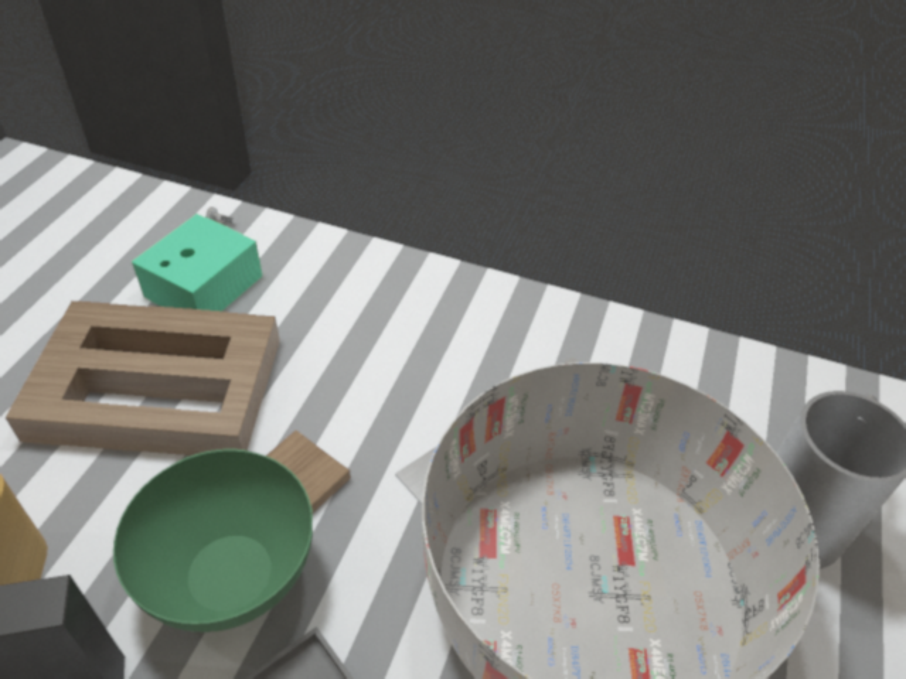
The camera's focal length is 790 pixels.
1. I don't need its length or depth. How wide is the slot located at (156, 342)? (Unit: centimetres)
~2.5 centimetres
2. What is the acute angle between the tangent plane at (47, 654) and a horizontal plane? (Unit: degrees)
~90 deg
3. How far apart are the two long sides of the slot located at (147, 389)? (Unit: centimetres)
~3.2 centimetres
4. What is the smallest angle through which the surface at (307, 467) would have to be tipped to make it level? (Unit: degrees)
~0 deg
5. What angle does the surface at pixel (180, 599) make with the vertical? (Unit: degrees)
~45 deg
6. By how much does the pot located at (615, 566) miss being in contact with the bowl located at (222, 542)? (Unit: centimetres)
~6.8 centimetres
